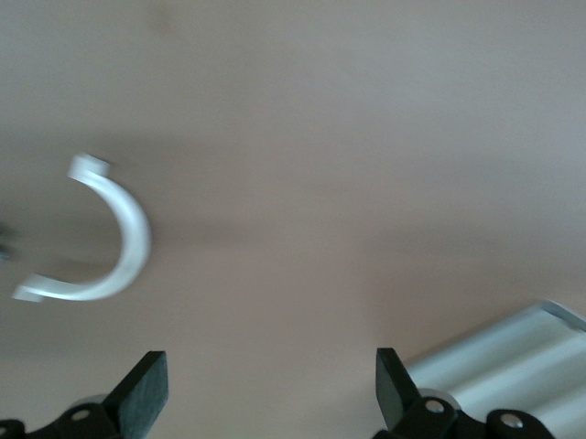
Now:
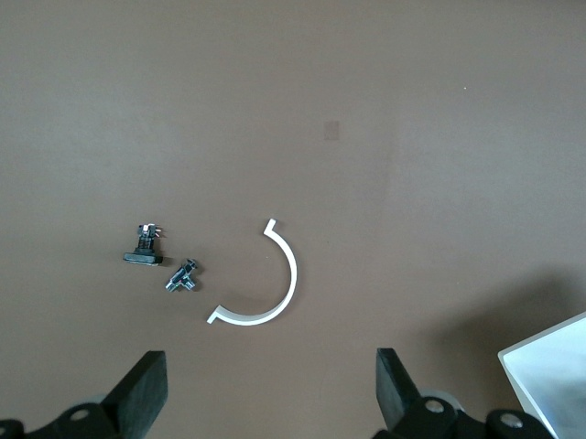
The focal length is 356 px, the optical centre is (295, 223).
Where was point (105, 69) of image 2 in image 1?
out of view
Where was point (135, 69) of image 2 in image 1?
out of view
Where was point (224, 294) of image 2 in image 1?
[49, 260]
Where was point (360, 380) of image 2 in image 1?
[240, 341]
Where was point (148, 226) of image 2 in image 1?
out of view
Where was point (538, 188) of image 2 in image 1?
[450, 103]
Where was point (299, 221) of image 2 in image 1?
[135, 159]
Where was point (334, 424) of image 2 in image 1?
[216, 386]
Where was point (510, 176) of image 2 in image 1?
[416, 88]
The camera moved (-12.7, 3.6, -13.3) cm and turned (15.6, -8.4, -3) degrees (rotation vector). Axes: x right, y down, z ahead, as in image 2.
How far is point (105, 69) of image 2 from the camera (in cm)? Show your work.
In image 1: out of view, so can't triangulate
Estimated depth ≈ 55.3 cm
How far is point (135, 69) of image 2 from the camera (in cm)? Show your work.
In image 1: out of view, so can't triangulate
Estimated depth ≈ 55.2 cm
